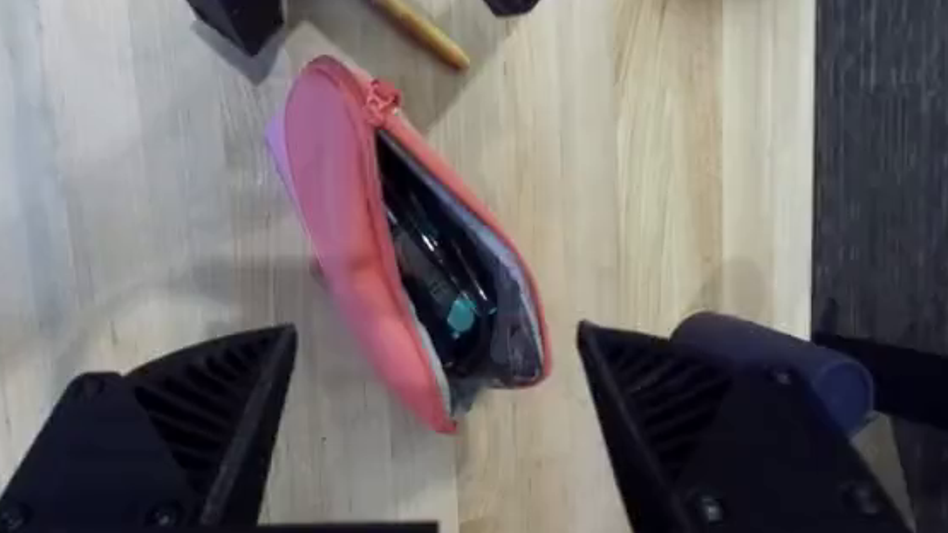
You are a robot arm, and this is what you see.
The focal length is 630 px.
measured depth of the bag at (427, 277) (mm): 400
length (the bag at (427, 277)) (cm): 22
